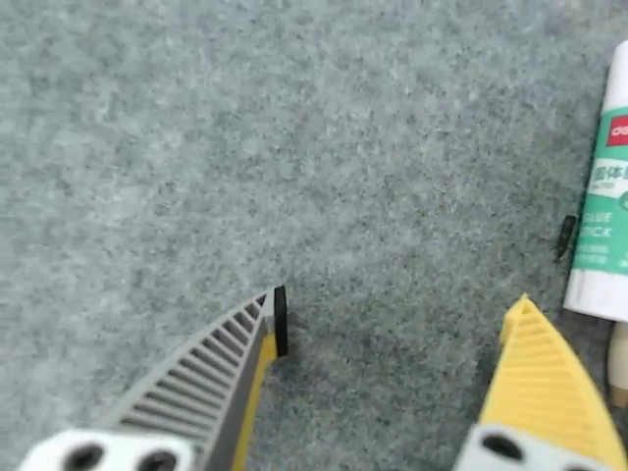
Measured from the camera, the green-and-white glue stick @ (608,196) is 12.6 centimetres away.
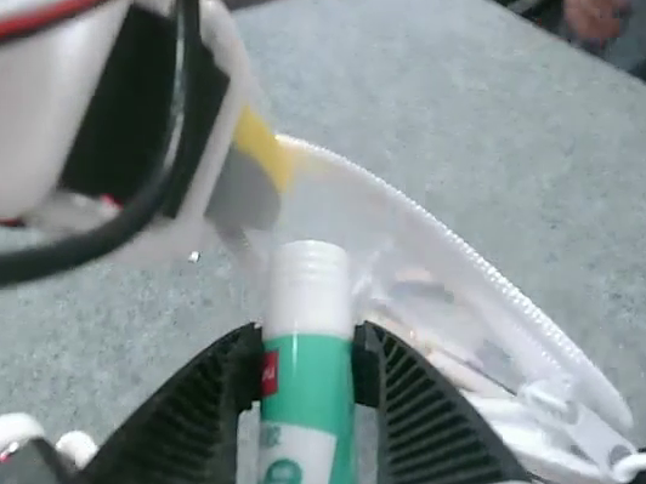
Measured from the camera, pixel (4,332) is 34.8 centimetres away.
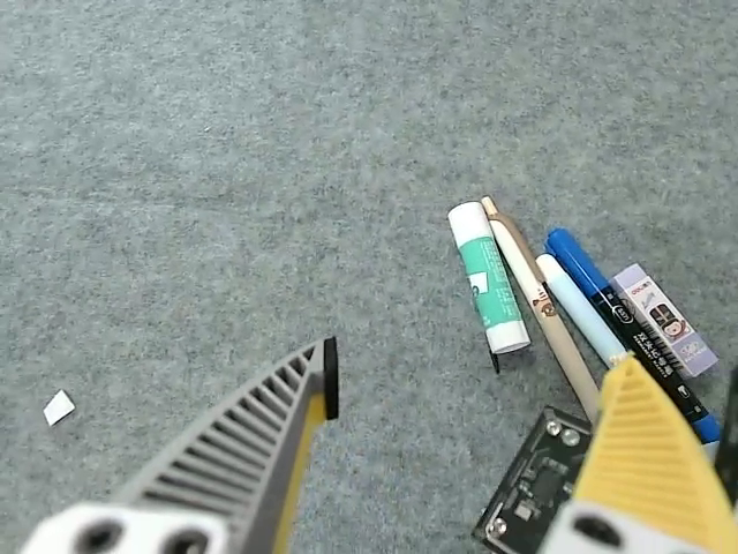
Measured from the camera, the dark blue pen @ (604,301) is 27.7 centimetres away.
